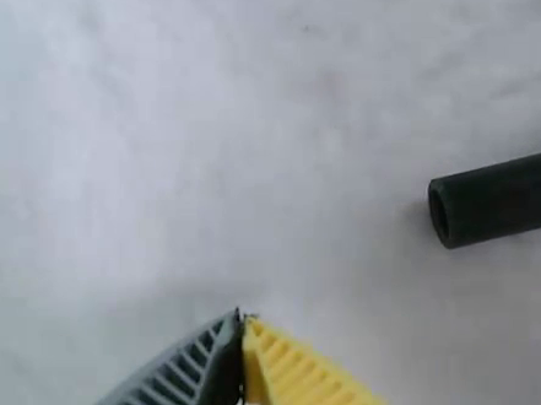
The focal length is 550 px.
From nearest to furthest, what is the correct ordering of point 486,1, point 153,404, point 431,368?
point 153,404 → point 431,368 → point 486,1

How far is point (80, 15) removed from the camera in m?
0.169

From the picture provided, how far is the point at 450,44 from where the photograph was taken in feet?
0.511

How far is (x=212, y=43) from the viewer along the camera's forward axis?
0.533ft

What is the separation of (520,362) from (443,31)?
91mm

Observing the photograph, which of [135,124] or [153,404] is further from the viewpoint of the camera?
[135,124]

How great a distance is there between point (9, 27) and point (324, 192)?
10.8cm

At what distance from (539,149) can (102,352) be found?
0.127m

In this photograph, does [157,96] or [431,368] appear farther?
[157,96]

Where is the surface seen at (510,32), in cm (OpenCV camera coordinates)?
(6.7, -4.7, 15.5)

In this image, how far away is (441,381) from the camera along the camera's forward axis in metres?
0.136

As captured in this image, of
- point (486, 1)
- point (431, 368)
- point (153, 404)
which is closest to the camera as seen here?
point (153, 404)

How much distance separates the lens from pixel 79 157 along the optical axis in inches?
6.22

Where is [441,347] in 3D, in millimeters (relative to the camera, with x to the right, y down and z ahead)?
(43, 36, 137)

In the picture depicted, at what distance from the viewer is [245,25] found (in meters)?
0.163

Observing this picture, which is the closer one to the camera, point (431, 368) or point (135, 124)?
point (431, 368)

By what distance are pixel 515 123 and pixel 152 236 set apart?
0.336 feet

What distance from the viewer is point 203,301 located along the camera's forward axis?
145 millimetres

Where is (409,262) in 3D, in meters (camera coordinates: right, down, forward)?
(0.036, 0.015, 0.143)

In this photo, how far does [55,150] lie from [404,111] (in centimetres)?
9.9

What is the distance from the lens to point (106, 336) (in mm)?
146

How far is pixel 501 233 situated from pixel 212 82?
0.087 m

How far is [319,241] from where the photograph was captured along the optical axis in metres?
0.146
